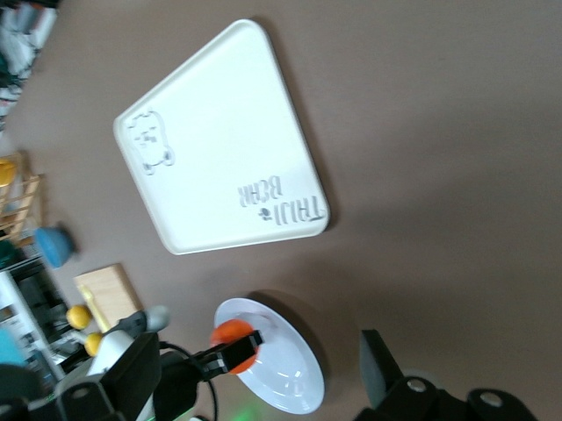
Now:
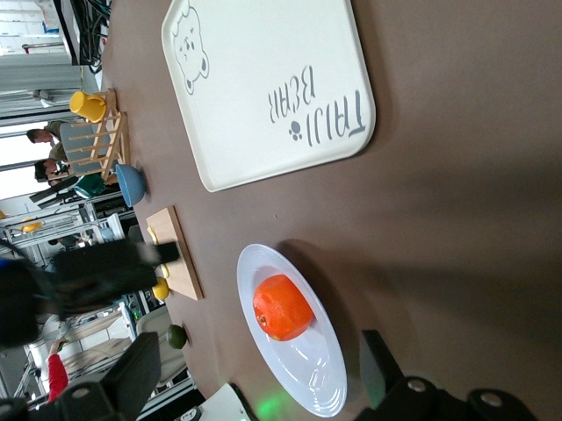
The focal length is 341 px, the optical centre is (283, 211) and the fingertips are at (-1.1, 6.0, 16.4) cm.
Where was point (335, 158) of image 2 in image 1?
[300, 236]
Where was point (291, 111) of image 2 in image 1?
[260, 201]
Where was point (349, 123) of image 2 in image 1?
[310, 214]
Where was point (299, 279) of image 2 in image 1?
[274, 315]
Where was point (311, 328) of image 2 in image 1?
[286, 349]
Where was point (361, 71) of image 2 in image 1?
[318, 186]
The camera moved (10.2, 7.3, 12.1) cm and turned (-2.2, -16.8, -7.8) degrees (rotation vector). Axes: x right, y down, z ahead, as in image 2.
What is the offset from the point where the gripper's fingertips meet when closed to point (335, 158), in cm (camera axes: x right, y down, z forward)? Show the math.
Same point in image 1: (300, 236)
Lens distortion: small
Without the rotation = (300, 236) rotated by (2.2, 16.8, 7.8) degrees = (401, 233)
Parallax in y = 233 - 158 = 75 px
Pixels from centre = 233 - 211 = 22 px
Depth = (focal length * move down - pixels from centre * move ahead) / parallax = (341 * 7.3 - 22 * 12.1) / 75 = (2489.3 - 266.2) / 75 = 2223.1 / 75 = 29.6 cm
Right of the camera = (x - centre x) * depth / focal length = (335 - 283) * 29.6 / 341 = 4.5 cm
Down from the camera = (y - centre y) * depth / focal length = (158 - 211) * 29.6 / 341 = -4.6 cm
Offset = (right, down, depth) - fingertips = (4.5, -4.6, 29.6) - (-1.1, 6.0, 16.4) = (5.6, -10.6, 13.2) cm
Between the fingers? no
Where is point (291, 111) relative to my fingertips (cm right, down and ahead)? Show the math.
Same point in image 1: (260, 201)
Lens distortion: small
Without the rotation = (260, 201) rotated by (2.2, 16.8, 7.8) degrees = (364, 191)
Parallax in y = 191 - 111 = 80 px
Pixels from centre = 191 - 211 = -20 px
Depth = (focal length * move down - pixels from centre * move ahead) / parallax = (341 * 7.3 - (-20) * 12.1) / 80 = (2489.3 - (-242)) / 80 = 2731.3 / 80 = 34.1 cm
Right of the camera = (x - centre x) * depth / focal length = (291 - 283) * 34.1 / 341 = 0.8 cm
Down from the camera = (y - centre y) * depth / focal length = (111 - 211) * 34.1 / 341 = -10.0 cm
Offset = (right, down, depth) - fingertips = (0.8, -10.0, 34.1) - (-1.1, 6.0, 16.4) = (1.9, -16.0, 17.7) cm
Between the fingers? no
